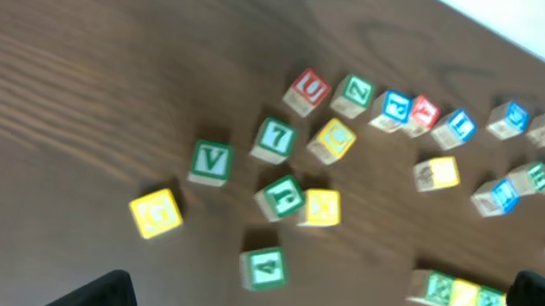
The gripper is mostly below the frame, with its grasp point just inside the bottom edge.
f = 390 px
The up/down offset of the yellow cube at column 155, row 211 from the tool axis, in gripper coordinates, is 4 in down.
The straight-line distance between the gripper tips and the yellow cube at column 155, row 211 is 9 in.
